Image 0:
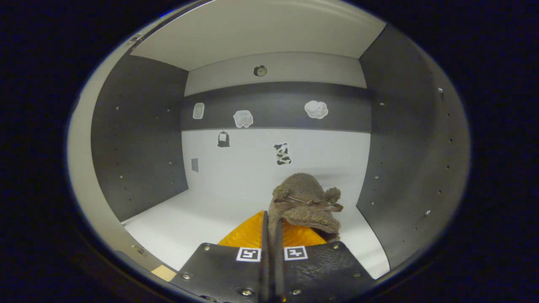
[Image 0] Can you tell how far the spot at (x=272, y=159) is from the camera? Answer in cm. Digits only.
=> 30.5
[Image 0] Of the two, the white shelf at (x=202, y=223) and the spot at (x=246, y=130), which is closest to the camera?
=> white shelf at (x=202, y=223)
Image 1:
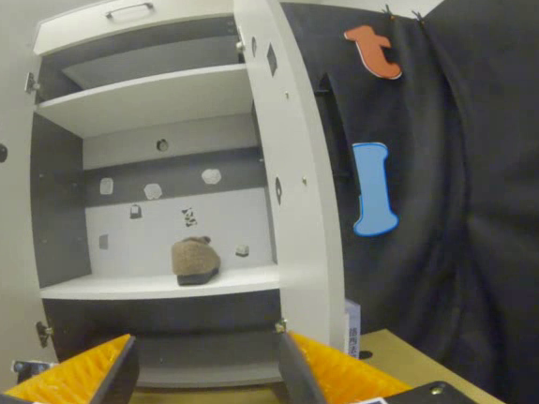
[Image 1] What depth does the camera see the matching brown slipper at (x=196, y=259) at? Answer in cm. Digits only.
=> 49.4
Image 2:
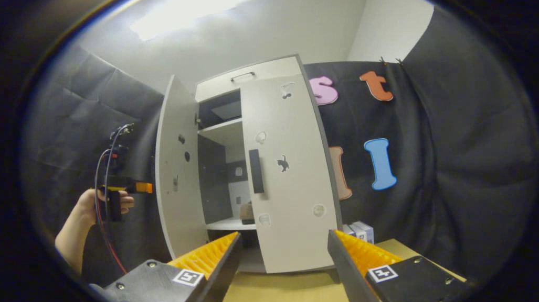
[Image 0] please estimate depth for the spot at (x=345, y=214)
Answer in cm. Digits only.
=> 25.8
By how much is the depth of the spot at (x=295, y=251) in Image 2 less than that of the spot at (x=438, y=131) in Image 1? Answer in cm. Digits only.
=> 48.8
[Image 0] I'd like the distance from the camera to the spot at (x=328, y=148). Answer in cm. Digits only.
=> 27.4
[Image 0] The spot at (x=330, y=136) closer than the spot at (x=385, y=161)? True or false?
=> False
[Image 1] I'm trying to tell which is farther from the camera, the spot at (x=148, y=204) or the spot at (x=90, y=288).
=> spot at (x=148, y=204)
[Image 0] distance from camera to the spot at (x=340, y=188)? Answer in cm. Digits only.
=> 28.5
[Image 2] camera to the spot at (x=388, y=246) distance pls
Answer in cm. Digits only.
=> 60.1
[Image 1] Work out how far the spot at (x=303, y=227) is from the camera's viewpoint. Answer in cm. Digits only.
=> 28.9
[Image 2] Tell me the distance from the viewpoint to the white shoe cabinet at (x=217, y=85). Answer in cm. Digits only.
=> 74.5
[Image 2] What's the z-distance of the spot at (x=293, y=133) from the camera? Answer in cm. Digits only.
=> 56.8
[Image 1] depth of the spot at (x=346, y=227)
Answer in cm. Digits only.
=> 89.7
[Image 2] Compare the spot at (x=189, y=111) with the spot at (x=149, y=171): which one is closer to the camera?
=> spot at (x=189, y=111)
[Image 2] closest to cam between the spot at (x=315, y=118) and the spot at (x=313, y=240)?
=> spot at (x=313, y=240)
